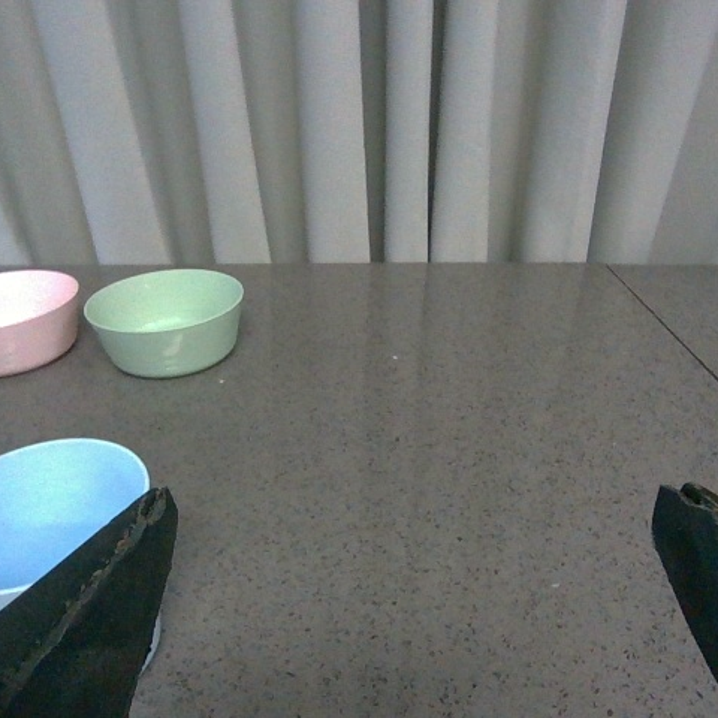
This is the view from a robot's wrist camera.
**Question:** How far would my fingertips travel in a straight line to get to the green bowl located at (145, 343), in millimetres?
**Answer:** 348 millimetres.

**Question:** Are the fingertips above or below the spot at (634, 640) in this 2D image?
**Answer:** Above.

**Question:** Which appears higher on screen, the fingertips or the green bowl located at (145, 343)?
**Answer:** The green bowl located at (145, 343).

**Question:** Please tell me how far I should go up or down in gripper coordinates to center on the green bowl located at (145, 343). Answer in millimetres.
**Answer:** 123 millimetres down.

